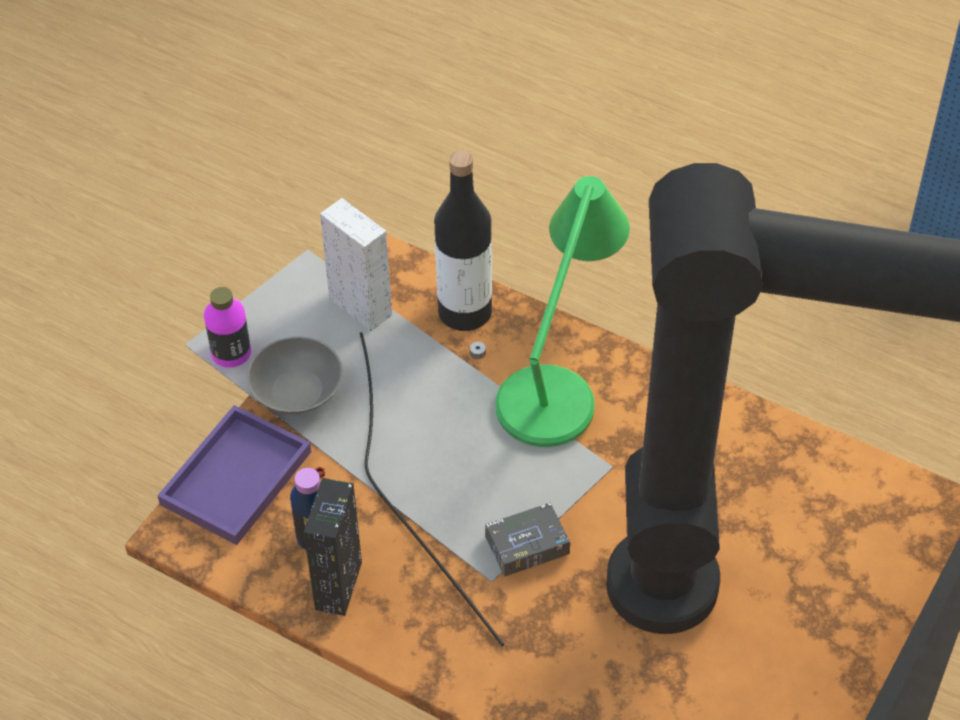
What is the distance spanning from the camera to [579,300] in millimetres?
3695

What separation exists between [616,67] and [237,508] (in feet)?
6.220

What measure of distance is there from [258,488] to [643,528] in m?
0.563

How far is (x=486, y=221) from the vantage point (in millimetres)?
2541

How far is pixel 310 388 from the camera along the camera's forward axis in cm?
261.0

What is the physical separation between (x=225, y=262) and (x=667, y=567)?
1711 millimetres

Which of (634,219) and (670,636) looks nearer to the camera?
(670,636)

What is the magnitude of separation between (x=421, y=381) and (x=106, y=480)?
102.9 cm

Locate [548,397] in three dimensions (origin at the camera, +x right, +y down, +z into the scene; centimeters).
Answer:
(9.1, 5.0, 257.8)

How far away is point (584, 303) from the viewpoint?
3690 mm

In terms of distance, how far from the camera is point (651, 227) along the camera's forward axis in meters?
1.919

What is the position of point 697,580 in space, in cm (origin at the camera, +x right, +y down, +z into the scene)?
(26.8, 27.2, 238.1)

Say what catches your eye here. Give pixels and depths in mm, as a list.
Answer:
- box (527, 539): 2424 mm

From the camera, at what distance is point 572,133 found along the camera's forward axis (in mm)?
3975

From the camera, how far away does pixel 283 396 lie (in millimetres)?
2602

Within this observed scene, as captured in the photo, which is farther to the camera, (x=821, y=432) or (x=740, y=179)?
(x=821, y=432)

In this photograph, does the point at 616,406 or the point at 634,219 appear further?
the point at 634,219

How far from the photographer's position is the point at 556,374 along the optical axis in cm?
260.2
